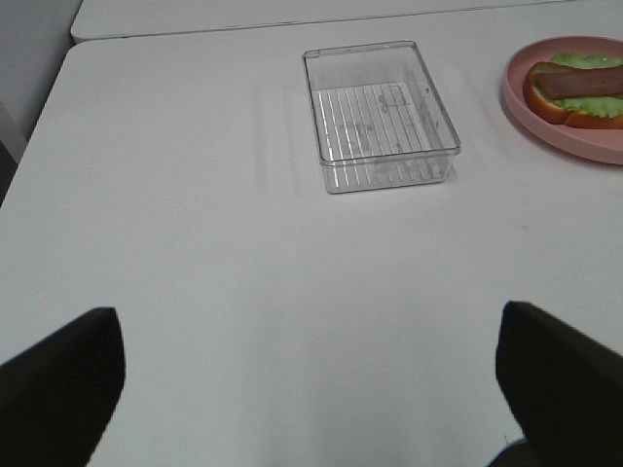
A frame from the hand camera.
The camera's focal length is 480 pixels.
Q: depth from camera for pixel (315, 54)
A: approximately 563 mm
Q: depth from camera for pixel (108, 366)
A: approximately 111 mm
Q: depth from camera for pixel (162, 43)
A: approximately 676 mm
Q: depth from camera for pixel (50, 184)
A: approximately 505 mm
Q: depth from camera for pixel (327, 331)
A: approximately 385 mm
